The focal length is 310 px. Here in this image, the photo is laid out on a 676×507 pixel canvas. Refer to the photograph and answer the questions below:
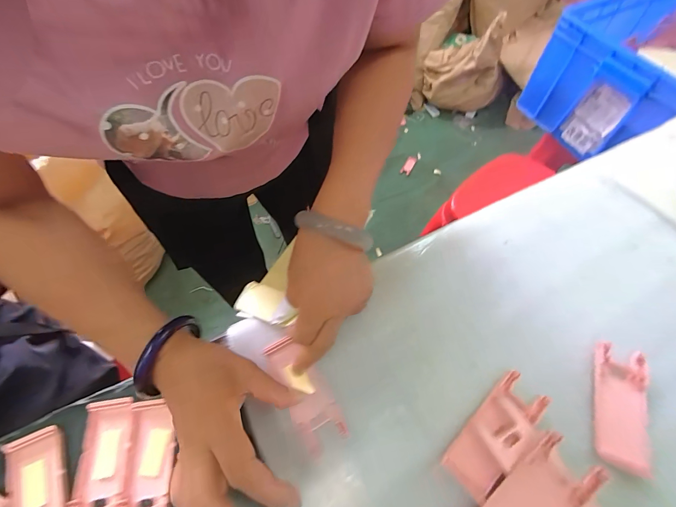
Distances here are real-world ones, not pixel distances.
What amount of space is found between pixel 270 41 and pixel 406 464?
1.117 ft

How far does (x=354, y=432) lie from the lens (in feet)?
0.893

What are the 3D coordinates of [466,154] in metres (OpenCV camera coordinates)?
(0.588, -0.452, 1.420)

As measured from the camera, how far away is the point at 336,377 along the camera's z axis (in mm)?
295

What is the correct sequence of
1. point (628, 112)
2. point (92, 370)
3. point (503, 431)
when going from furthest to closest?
point (628, 112) > point (92, 370) > point (503, 431)

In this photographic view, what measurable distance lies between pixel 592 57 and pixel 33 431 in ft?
3.495

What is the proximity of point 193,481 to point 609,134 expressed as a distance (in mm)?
952

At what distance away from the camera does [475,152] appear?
1414 mm

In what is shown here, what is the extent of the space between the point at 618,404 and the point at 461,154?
1.322 m

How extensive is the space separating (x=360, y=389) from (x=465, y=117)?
1.615 m

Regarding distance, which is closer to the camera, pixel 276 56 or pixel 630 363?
pixel 276 56

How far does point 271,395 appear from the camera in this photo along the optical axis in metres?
0.267

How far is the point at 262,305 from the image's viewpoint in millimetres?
332

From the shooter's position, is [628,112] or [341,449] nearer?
[341,449]

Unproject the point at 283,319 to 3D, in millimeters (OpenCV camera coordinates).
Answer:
(-51, 63, 294)

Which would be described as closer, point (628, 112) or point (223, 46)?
point (223, 46)

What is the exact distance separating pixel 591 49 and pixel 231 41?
0.805 m

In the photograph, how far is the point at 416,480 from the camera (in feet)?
0.831

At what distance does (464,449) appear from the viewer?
0.845 feet

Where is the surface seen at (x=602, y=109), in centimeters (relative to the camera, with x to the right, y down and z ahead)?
(59.1, -32.2, 69.7)

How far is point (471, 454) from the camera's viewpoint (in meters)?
0.254

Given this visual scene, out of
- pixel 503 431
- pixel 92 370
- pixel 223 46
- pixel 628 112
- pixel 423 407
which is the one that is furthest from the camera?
pixel 628 112

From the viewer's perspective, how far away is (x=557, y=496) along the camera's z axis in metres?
0.216
